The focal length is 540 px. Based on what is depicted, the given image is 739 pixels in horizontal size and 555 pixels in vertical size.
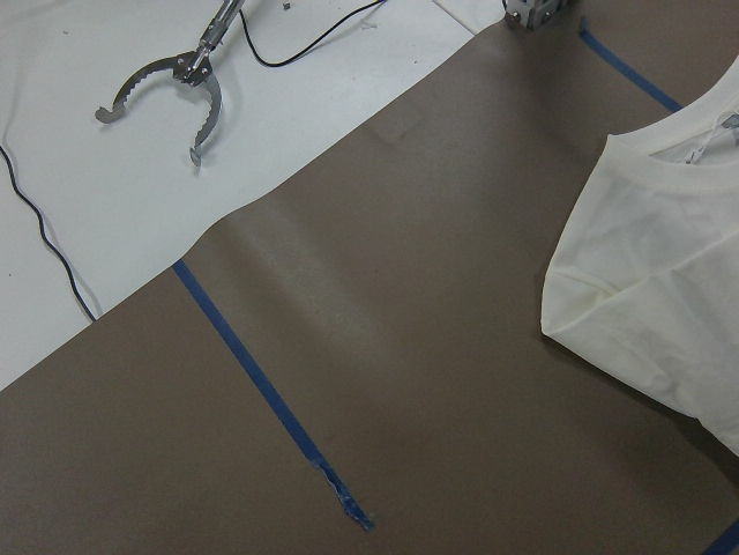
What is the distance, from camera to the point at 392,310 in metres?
0.409

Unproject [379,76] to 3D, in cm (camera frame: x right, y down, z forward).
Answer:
(1.0, -23.3, 61.6)

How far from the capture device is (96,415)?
406mm

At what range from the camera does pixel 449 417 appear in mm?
377

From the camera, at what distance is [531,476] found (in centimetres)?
35.7

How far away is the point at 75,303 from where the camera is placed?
55.9 centimetres

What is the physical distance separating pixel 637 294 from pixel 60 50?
730 mm

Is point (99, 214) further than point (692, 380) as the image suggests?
Yes

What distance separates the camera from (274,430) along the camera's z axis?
38.8 cm

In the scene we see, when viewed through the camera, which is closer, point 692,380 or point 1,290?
point 692,380

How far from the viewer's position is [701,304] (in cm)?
38.1

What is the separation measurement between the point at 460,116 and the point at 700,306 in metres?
0.238

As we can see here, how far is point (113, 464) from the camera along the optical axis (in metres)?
0.393

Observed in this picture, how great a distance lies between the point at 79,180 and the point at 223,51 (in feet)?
0.754

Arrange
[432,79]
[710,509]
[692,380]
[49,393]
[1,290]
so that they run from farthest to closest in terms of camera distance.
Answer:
[1,290], [432,79], [49,393], [692,380], [710,509]

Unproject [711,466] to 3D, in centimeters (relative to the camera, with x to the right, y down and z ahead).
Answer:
(22.1, 12.0, 34.6)

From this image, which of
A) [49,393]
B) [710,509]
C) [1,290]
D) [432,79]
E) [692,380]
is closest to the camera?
[710,509]

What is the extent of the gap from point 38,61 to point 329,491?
0.661 metres

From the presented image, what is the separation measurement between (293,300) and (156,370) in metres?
0.118

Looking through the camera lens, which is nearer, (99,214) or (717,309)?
(717,309)

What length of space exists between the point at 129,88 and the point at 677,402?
64.2 centimetres

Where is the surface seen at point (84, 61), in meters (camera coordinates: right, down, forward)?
(-0.360, -0.276, 0.675)

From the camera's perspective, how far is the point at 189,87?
0.642m
